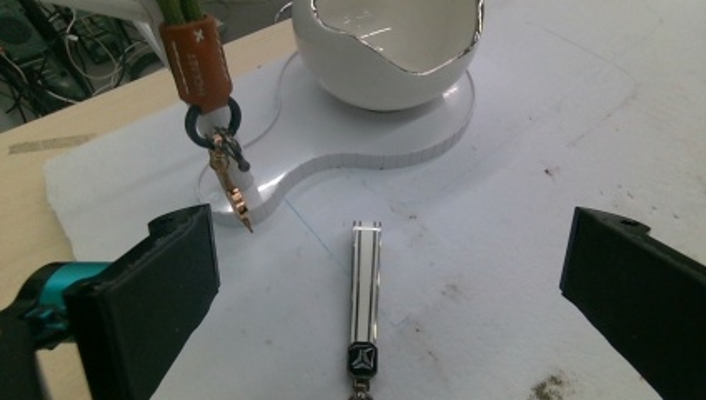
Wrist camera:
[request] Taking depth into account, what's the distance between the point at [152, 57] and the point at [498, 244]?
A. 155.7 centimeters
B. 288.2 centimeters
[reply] A
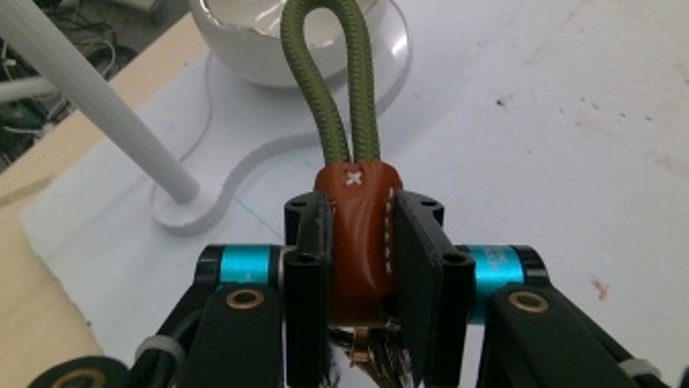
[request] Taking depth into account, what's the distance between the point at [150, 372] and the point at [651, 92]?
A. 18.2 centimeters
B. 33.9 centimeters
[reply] B
